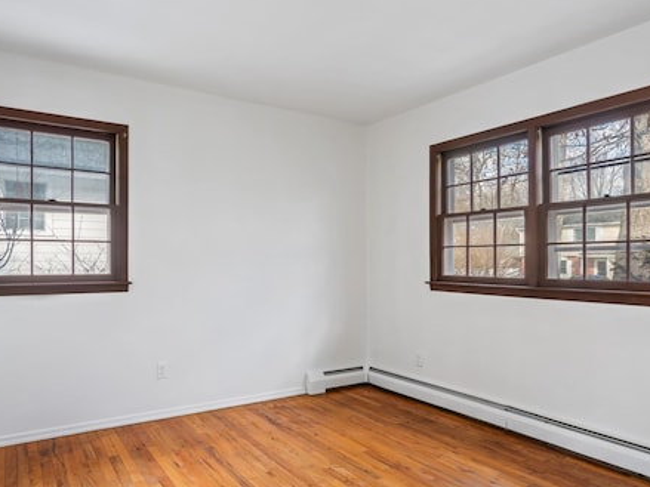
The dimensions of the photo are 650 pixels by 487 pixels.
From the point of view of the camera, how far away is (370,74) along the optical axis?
153 inches

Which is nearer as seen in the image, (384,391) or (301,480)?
(301,480)

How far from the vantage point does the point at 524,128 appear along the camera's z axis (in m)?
3.81

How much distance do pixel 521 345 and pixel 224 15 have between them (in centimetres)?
303

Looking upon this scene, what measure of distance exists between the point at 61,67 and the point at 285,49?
5.42ft

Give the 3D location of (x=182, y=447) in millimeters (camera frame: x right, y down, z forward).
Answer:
(-966, 1389, 3364)

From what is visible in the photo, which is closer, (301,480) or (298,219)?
(301,480)

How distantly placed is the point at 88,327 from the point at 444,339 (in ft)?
9.53

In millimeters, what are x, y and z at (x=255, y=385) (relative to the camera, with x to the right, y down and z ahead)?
(-627, 1279, 4480)

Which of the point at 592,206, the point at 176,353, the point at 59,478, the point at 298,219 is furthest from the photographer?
the point at 298,219

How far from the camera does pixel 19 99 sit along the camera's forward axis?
3475 millimetres

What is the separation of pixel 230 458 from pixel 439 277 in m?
2.36

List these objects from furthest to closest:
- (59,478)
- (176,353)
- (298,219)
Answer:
(298,219), (176,353), (59,478)

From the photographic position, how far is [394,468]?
10.0ft

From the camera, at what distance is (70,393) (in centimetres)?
359

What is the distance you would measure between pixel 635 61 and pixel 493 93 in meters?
1.06

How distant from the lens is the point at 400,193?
16.2 feet

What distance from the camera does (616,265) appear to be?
10.8 feet

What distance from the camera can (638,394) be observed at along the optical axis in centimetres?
308

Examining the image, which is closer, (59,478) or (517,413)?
(59,478)

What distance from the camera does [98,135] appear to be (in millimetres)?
3849

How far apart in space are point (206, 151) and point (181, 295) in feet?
4.04

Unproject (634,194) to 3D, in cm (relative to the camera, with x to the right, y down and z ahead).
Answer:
(192, -30, 320)
